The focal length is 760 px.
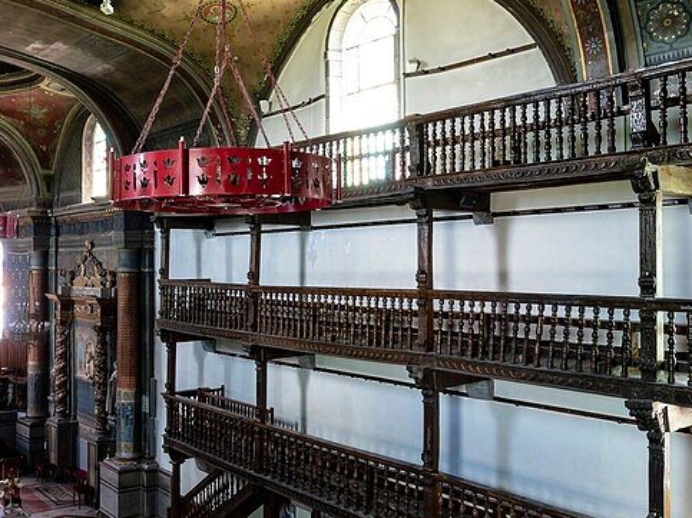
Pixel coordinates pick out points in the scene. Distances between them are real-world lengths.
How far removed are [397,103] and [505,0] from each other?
203 centimetres

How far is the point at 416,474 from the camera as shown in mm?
9103

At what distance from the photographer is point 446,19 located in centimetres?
1026

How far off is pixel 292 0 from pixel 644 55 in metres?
5.26

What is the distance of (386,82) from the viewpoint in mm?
11080

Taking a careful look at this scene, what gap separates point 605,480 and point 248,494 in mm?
5312

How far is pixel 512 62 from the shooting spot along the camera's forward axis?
31.7ft

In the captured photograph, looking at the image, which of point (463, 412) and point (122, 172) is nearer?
point (122, 172)

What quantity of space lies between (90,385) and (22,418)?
3.02 m

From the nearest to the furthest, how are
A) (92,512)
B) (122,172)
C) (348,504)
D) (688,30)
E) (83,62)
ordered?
(122,172)
(688,30)
(348,504)
(83,62)
(92,512)

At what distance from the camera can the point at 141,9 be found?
34.9 ft

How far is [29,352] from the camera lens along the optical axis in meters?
18.0

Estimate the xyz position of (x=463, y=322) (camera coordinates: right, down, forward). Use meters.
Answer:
(1.24, 0.71, 8.79)

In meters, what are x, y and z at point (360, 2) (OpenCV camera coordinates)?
(0.14, -3.77, 11.28)

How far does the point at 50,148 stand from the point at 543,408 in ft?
43.2

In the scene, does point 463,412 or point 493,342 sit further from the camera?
point 463,412

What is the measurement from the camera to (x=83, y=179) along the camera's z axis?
1661 centimetres

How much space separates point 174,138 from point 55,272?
6392 millimetres

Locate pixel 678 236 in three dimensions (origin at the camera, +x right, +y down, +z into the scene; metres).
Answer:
(3.28, -0.22, 8.42)

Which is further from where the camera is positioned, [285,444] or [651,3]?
[285,444]

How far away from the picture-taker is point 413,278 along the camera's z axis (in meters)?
11.0

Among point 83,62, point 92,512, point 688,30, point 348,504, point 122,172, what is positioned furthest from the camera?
point 92,512

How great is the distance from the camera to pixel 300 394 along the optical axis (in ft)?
41.2
